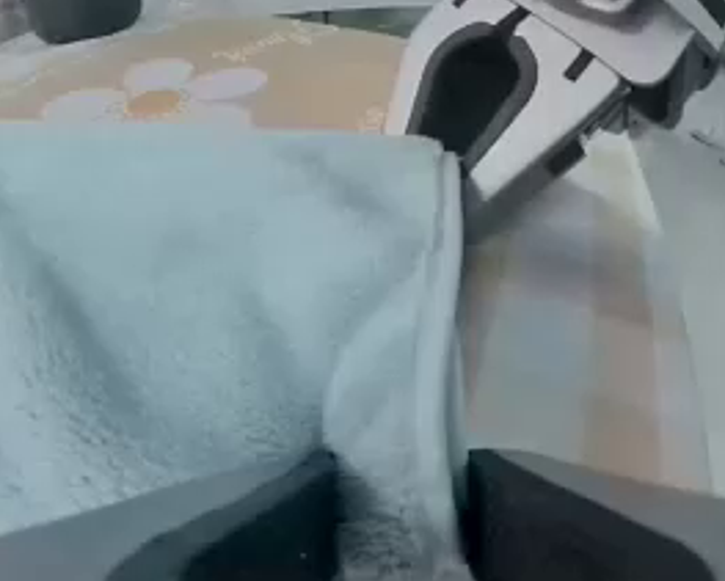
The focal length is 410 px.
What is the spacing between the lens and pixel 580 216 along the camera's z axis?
0.709 ft

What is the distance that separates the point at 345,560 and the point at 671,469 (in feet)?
0.374

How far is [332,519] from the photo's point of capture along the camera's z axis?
10.5cm

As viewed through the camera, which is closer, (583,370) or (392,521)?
(392,521)

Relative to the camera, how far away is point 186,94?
11.23 inches

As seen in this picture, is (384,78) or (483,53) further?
(384,78)

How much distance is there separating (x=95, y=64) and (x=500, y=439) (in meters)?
0.441

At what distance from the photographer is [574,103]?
0.128 metres

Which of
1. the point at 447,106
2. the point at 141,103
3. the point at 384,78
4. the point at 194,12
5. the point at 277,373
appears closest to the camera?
the point at 277,373

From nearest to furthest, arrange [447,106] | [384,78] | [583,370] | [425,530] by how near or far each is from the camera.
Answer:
[425,530]
[583,370]
[447,106]
[384,78]

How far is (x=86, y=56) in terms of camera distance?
338 millimetres

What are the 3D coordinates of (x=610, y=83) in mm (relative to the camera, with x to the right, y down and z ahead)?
(85, -70, 118)

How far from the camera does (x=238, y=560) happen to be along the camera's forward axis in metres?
0.068

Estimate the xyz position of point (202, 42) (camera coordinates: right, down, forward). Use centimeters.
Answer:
(-16.8, -25.0, 36.9)

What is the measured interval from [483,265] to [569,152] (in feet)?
0.208

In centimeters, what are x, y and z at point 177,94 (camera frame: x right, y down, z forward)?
(-14.3, -14.6, 28.4)

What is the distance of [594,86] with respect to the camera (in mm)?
122

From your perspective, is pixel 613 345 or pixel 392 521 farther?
pixel 613 345

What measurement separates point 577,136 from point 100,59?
424 millimetres

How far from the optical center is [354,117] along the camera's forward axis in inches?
10.80

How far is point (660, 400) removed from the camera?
0.140 metres

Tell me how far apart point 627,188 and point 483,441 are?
21.5cm

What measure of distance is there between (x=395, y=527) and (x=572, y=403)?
7.8cm
